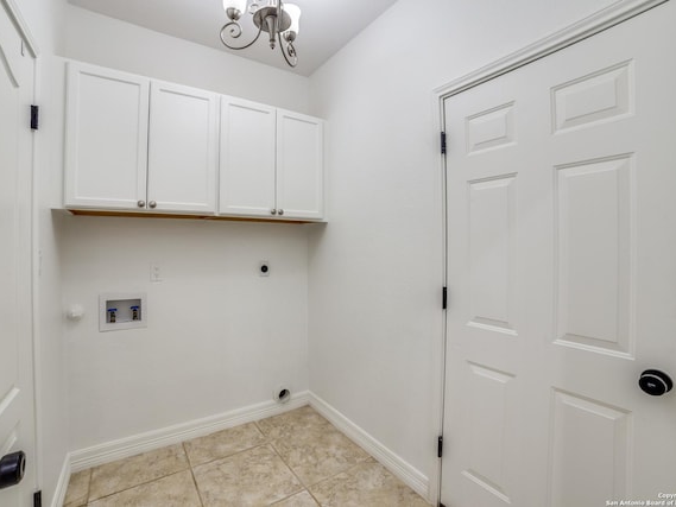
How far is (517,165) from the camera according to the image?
1439mm

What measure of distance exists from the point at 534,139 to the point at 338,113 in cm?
151

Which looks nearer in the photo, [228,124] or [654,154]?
[654,154]

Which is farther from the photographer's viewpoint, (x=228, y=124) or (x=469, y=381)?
(x=228, y=124)

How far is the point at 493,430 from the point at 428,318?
58 centimetres

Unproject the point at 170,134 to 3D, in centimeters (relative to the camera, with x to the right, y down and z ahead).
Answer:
(-100, -71, 198)

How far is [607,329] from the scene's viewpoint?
47.7 inches

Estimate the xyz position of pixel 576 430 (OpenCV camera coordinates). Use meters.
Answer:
(0.90, 0.67, 1.29)

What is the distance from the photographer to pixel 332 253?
2594 millimetres

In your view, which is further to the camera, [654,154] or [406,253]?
[406,253]

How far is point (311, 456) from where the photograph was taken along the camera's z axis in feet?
7.14

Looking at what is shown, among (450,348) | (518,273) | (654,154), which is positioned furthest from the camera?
(450,348)

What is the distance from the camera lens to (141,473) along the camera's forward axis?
1971 mm

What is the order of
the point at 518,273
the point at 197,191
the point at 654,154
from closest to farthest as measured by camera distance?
the point at 654,154, the point at 518,273, the point at 197,191

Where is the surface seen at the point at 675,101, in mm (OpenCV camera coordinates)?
(1035, -467, 1064)

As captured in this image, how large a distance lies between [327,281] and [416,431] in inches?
47.2

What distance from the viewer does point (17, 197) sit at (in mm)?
1159

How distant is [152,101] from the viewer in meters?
1.92

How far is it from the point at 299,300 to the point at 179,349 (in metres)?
0.99

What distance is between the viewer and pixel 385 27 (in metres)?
2.08

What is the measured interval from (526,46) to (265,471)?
2.55 m

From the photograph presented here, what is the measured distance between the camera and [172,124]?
1984mm

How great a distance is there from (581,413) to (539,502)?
439 mm
